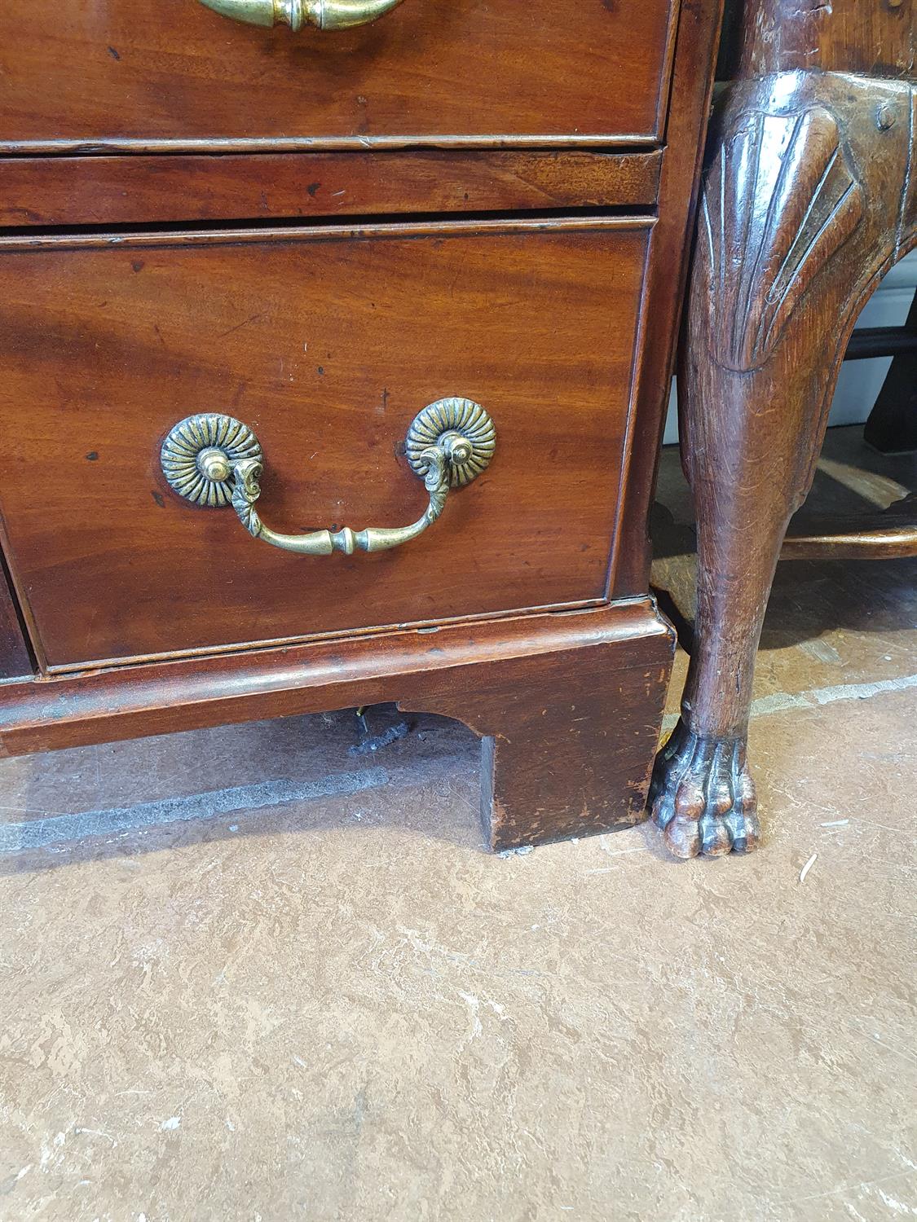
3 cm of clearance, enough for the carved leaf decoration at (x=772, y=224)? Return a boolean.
false

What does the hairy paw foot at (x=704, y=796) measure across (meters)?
about 0.073 m

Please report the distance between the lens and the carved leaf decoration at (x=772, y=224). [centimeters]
about 52.7 cm

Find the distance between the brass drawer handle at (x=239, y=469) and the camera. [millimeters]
about 531 mm

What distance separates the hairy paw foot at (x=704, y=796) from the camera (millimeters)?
about 664 mm

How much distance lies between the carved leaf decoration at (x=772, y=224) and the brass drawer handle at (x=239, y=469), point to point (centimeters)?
about 24.5 cm

